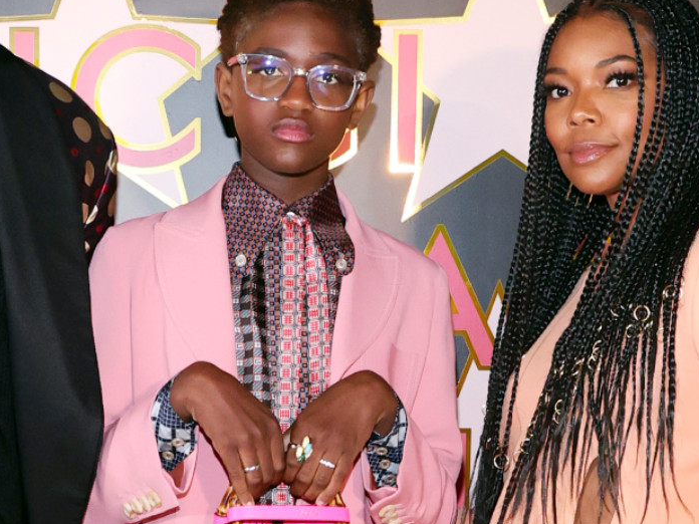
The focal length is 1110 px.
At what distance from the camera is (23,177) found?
2.25m

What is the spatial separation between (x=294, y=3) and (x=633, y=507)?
1.17 m

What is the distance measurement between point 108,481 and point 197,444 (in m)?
0.19

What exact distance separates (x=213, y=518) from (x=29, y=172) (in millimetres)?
806

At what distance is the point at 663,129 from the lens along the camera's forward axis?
211cm

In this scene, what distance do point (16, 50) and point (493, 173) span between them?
136cm

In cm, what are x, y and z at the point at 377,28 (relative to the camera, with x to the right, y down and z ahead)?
(6, -51, 244)

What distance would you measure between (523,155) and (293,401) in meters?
1.22

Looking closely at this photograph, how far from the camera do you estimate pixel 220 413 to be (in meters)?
1.97

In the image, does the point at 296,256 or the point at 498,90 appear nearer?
the point at 296,256

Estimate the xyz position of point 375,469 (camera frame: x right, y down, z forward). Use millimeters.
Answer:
(46, 401, 2191)

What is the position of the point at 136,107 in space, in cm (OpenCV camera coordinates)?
(-59, -43, 300)

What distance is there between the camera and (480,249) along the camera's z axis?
123 inches

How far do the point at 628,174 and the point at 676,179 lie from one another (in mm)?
85

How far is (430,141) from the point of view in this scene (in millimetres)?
3098

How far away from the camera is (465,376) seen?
10.3 ft

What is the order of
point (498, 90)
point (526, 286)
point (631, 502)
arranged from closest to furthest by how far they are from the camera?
point (631, 502), point (526, 286), point (498, 90)

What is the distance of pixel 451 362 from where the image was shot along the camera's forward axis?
8.12 feet

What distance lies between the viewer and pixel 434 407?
2393 mm

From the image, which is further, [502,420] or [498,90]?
[498,90]

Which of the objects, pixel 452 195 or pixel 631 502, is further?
pixel 452 195

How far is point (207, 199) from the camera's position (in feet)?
7.83

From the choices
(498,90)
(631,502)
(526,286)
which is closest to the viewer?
(631,502)
